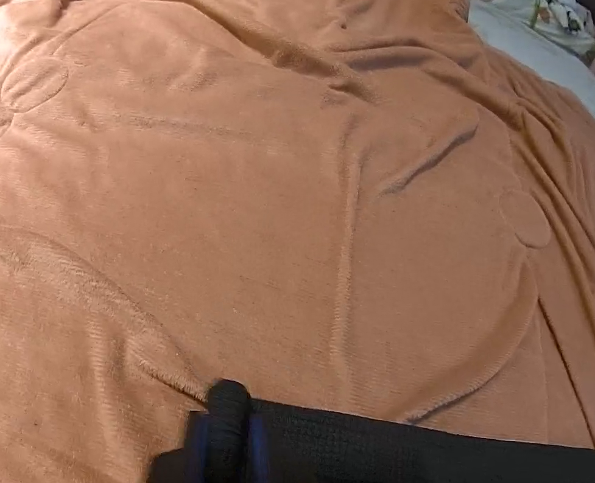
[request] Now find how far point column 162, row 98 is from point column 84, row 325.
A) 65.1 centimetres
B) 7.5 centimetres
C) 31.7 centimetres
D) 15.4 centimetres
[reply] D)
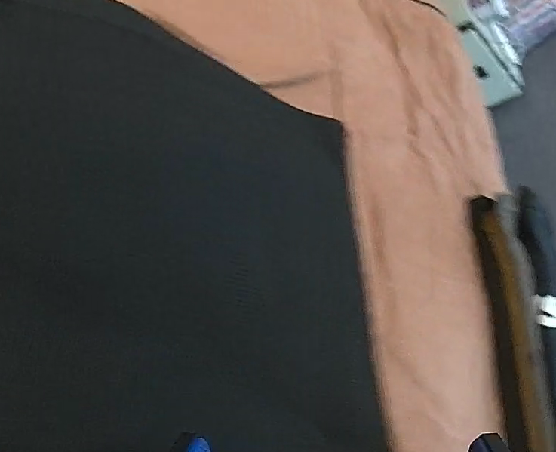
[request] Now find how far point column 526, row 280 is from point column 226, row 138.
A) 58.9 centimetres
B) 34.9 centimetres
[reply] B)
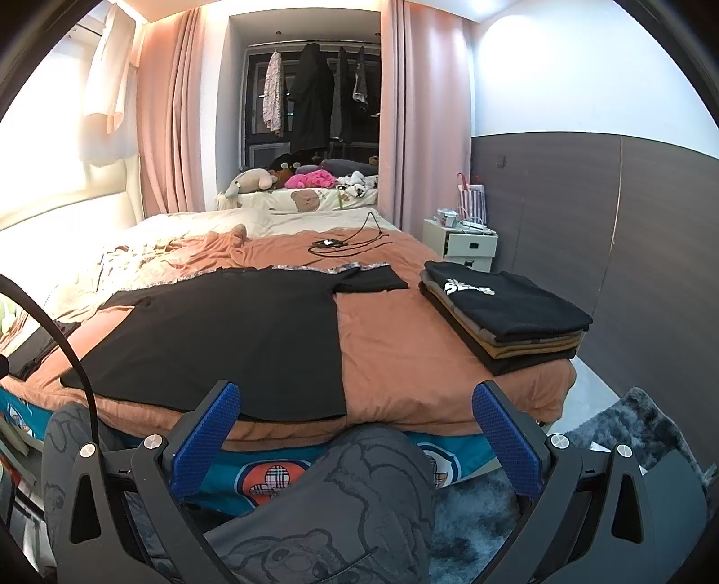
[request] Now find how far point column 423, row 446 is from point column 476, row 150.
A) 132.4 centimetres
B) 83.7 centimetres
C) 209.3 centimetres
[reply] C)
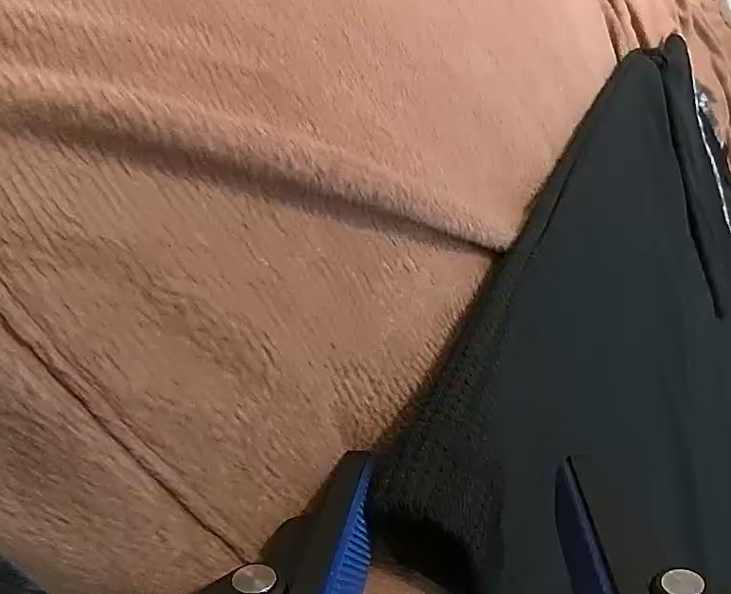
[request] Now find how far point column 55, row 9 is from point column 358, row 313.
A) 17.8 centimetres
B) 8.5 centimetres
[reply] B)
